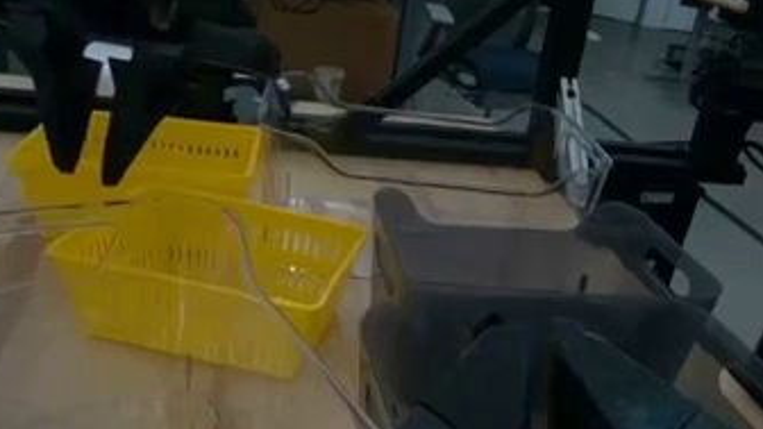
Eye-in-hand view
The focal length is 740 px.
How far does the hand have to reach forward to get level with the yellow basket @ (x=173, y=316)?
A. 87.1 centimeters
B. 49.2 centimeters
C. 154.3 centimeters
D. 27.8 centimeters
D
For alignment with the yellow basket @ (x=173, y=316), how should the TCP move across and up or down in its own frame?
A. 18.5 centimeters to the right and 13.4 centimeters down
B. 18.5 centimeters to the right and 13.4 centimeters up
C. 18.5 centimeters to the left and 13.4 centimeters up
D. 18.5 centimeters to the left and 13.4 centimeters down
D
